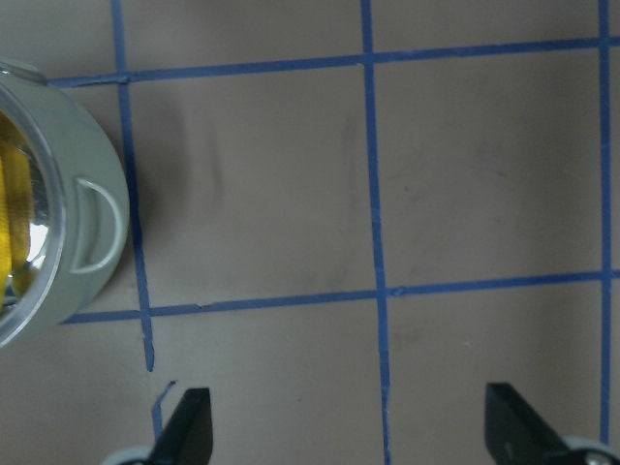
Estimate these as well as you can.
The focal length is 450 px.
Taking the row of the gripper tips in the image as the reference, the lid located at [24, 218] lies above it.
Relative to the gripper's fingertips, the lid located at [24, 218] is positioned 24.6cm to the left, 4.6cm up and 21.0cm forward.
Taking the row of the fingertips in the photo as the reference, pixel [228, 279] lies above it.
